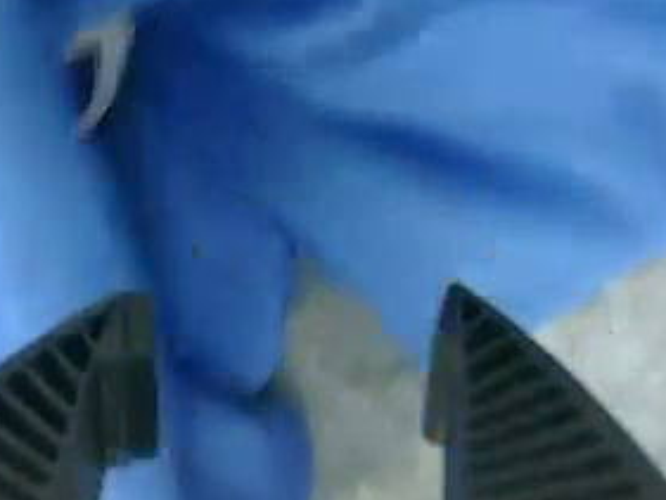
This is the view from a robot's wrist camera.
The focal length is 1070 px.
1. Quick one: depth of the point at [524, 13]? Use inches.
Approximately 8.4 inches.
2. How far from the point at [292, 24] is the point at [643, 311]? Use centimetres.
~9.3 centimetres
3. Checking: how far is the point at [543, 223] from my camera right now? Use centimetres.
That's 22.0 centimetres.
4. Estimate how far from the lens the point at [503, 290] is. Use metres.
Maybe 0.222 metres.
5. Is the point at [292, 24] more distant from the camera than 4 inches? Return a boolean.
True
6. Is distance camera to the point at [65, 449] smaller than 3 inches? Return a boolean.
False
